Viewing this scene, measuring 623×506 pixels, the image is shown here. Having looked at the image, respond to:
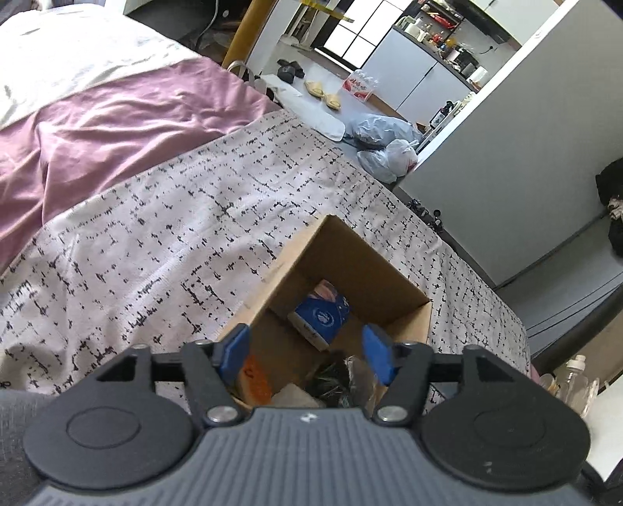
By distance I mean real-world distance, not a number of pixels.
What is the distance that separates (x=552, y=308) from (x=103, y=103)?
1.723 metres

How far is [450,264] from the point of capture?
545 mm

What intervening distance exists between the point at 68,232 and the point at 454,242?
164.3cm

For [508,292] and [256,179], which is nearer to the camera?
[256,179]

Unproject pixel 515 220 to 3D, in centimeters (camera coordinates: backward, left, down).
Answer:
(-124.6, -110.5, -21.7)

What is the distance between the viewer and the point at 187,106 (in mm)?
425

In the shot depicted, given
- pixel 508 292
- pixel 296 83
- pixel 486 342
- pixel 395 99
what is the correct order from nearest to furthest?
1. pixel 486 342
2. pixel 508 292
3. pixel 296 83
4. pixel 395 99

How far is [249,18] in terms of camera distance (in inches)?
25.14

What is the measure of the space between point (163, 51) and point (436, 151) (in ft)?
4.077

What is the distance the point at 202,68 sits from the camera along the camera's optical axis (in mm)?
494

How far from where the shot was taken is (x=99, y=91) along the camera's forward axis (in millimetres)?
343

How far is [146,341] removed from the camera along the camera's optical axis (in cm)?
21.6

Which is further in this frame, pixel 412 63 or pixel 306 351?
pixel 412 63

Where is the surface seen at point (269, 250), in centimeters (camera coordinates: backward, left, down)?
(-34.5, 4.6, -1.2)

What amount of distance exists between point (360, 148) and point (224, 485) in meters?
1.686

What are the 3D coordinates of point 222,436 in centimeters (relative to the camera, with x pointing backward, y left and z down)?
(-5.2, 1.8, 3.7)

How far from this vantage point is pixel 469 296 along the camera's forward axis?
1.726ft

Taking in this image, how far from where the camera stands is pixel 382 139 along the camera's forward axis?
145.9cm

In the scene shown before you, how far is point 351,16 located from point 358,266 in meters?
3.071

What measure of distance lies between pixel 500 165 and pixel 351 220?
1172mm

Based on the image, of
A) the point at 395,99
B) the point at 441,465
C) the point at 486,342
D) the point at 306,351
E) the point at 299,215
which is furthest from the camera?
the point at 395,99

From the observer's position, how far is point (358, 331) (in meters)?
0.329

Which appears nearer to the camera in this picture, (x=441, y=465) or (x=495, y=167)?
(x=441, y=465)
